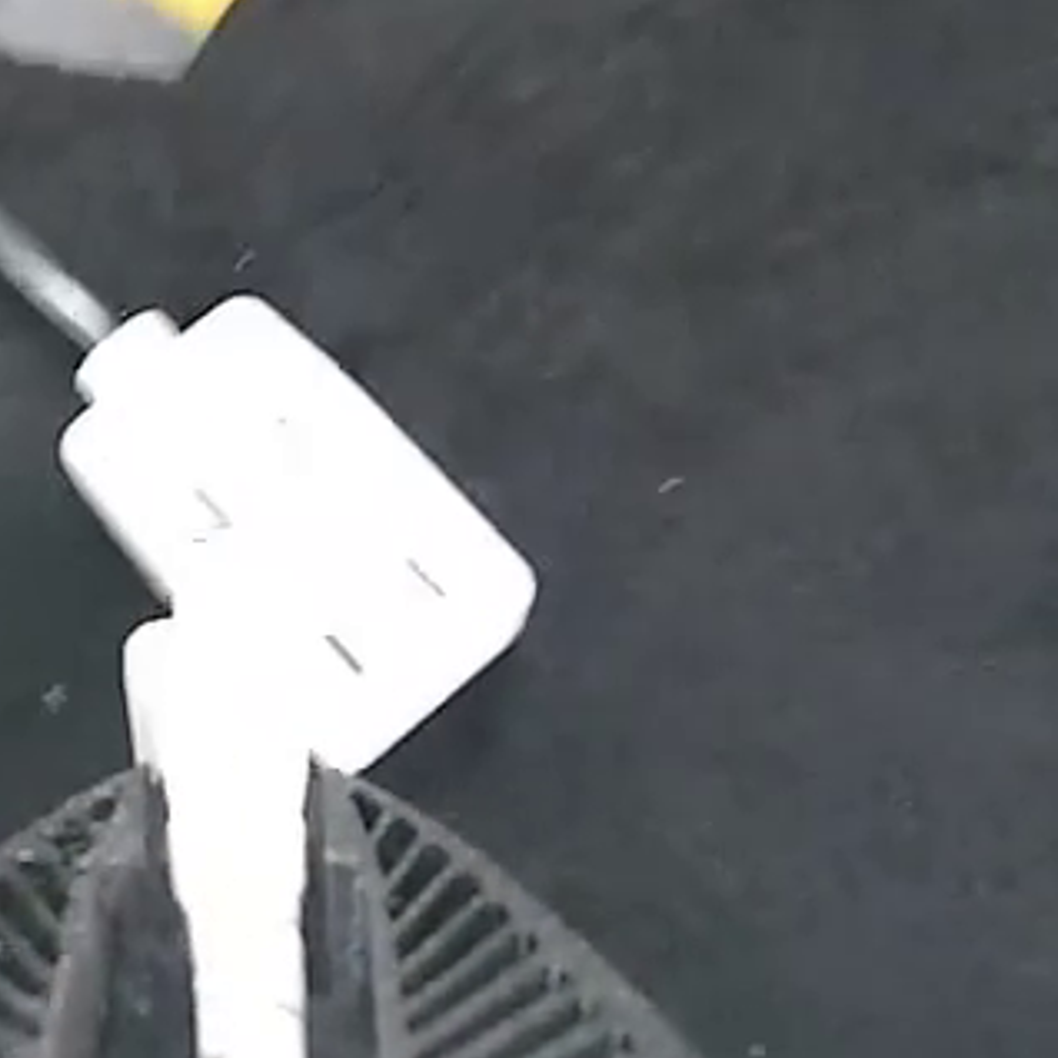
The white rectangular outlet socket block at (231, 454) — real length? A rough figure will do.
5 cm
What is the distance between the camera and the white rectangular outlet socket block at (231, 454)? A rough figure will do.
16 cm
